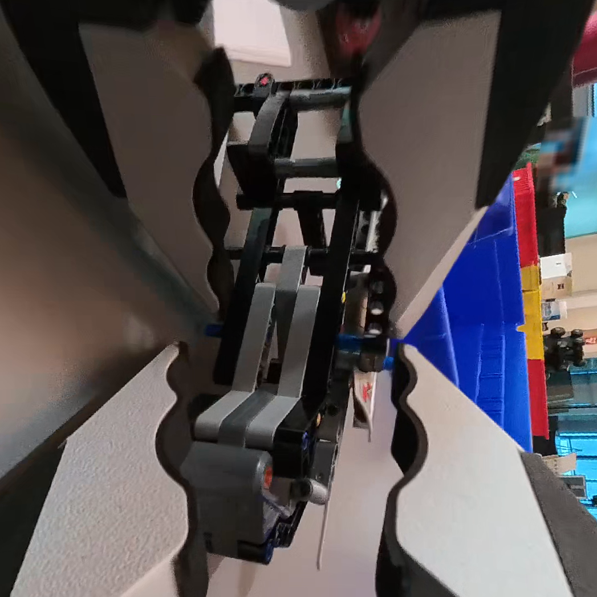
How far does the camera sit from the model seen at (265, 353)? Roughly is fine. Use a full sentence.

The model seen at (265, 353) appears at a camera distance of 152 millimeters.

What's the camera depth reading for the grey block seen at (224, 490)? Roughly is fine. Use a full sentence.

Relative to the camera, the grey block seen at (224, 490) sits at a depth of 107 millimeters.

How far from the camera would you say the white sheet seen at (357, 511) is? Roughly is fine. Use a full sentence.

From the viewpoint of this photo, the white sheet seen at (357, 511) is 281 millimeters away.

Would you say pixel (314, 407) sits under 70 millimeters away from the camera? (Y/N)

N

camera to the blue pin seen at (356, 342) distance pls
Roughly is fine. Use a full sentence.

The blue pin seen at (356, 342) has a depth from the camera of 148 millimeters.

Estimate the true distance between the grey block seen at (224, 490) and the white sheet seen at (357, 511). Roughly is fine. Use a full sentence.

Between the grey block seen at (224, 490) and the white sheet seen at (357, 511), the distance is 206 millimeters.

How far does pixel (436, 587) lie from the point of view of this shot? Roughly is fine. Use a full sentence.

Along the camera's viewing axis, pixel (436, 587) is 60 millimeters out.

